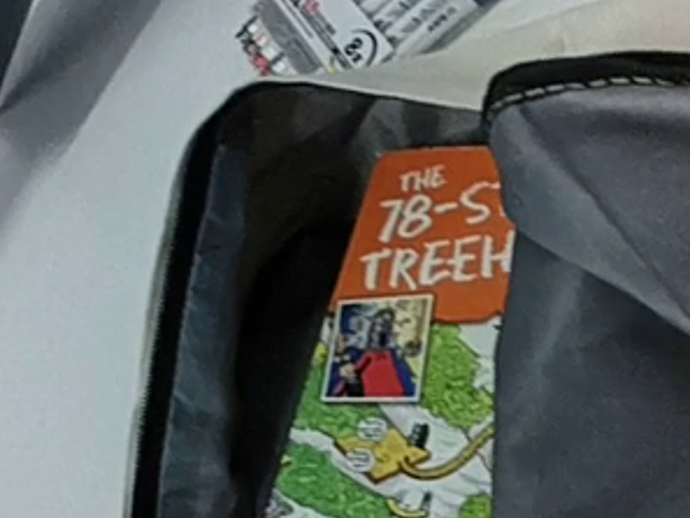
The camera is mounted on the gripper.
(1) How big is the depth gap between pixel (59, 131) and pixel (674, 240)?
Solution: Roughly 32.2 cm.
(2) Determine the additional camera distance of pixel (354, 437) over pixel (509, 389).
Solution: Roughly 6.8 cm.
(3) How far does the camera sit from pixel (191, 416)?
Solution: Roughly 28.3 cm.
